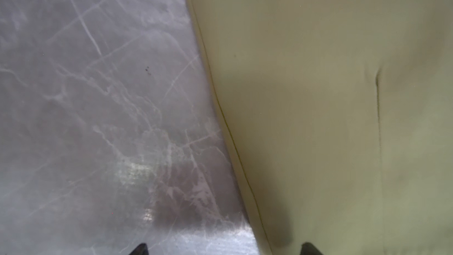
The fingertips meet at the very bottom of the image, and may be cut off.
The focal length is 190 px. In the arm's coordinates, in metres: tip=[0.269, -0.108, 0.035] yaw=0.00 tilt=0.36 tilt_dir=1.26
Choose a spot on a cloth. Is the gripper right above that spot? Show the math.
Cloth: at (352, 76)
Spot straight below the gripper: (223, 229)
Offset right in the image ≈ 0.076 m
Offset up in the image ≈ 0.087 m
Image right, in the arm's axes = (cos(yaw), sin(yaw)) = (cos(0.00), sin(0.00)) = (1.000, 0.000)
Image up, in the arm's axes = (-sin(yaw), cos(yaw)) = (0.000, 1.000)
Move = offset right · image right + offset up · image up = 0.076 · (1.000, 0.000) + 0.087 · (0.000, 1.000) = (0.076, 0.087) m
Target = tip + move = (0.269, -0.108) + (0.076, 0.087) = (0.345, -0.021) m
Length of the move = √(0.076² + 0.087²) = 0.116 m
Lined up (within 0.02 m)? 0.116 ≥ 0.02, so no
